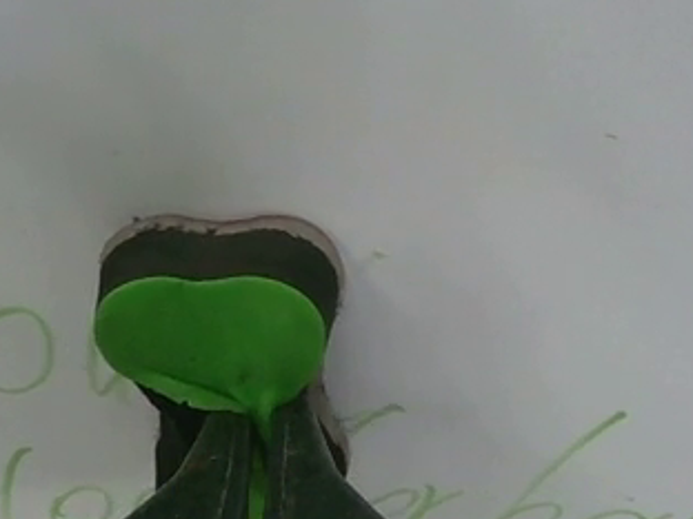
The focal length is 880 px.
Okay, the surface at (x=169, y=41) versus the surface at (x=629, y=338): which one's closer to the camera? Answer: the surface at (x=169, y=41)
Can you tell how much farther the camera is from the surface at (x=334, y=380) than from the surface at (x=247, y=147) in cm? A rough figure will do. Answer: 4 cm
How far away does the surface at (x=558, y=269) sit from the point where this was shot in cm? A rough figure will do. Answer: 14 cm
The surface at (x=292, y=318) is how far from the camera in cm? A rough figure will do. Answer: 13 cm
The surface at (x=456, y=384) — depth in cm? A rough figure will do. Answer: 16 cm
Q: distance between the surface at (x=456, y=384) and the surface at (x=247, y=147) in cm? A rough figure will do. Answer: 6 cm
